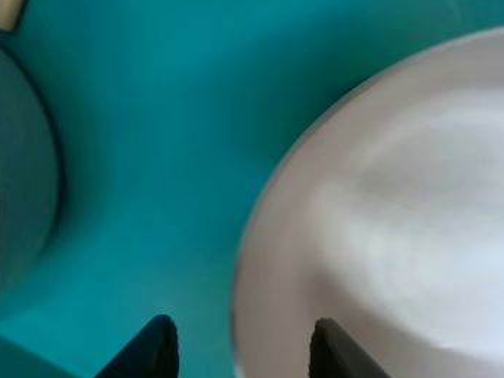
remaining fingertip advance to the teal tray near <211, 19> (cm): 7.2
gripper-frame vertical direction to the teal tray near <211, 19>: up
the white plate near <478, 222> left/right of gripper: right
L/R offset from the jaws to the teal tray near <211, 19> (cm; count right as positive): -0.9
